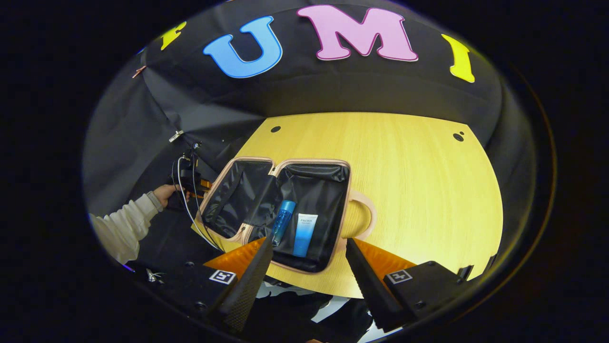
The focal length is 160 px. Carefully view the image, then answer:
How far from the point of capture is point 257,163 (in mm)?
509

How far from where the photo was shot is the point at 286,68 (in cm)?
46.3

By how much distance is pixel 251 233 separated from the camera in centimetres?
33.5

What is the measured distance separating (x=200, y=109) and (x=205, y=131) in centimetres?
15.7

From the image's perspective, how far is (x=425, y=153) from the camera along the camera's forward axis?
1.329ft

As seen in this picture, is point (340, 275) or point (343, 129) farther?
point (343, 129)

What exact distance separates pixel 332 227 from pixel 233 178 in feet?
1.234

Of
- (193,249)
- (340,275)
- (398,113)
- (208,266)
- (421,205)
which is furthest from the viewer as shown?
(193,249)

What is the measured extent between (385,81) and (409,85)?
105 mm

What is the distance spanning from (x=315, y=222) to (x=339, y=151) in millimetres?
309

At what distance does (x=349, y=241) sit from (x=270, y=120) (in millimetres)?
914

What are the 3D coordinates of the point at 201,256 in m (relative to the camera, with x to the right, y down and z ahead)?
(-0.676, 0.595, 0.676)

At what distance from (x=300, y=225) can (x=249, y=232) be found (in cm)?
13.0

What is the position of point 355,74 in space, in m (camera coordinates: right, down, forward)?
(0.186, -0.432, 0.432)

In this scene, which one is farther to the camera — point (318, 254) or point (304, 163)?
point (304, 163)

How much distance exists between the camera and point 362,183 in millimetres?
425

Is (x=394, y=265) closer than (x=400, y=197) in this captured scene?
Yes

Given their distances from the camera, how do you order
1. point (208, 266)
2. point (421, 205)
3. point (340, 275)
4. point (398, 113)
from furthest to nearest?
1. point (398, 113)
2. point (421, 205)
3. point (340, 275)
4. point (208, 266)

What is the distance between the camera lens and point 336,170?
0.393 metres

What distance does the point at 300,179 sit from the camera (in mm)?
452

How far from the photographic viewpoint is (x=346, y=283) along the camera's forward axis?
0.254 meters

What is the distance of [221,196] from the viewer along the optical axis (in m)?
0.441

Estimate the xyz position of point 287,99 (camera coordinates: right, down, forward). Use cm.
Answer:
(-8.7, -41.6, 64.6)
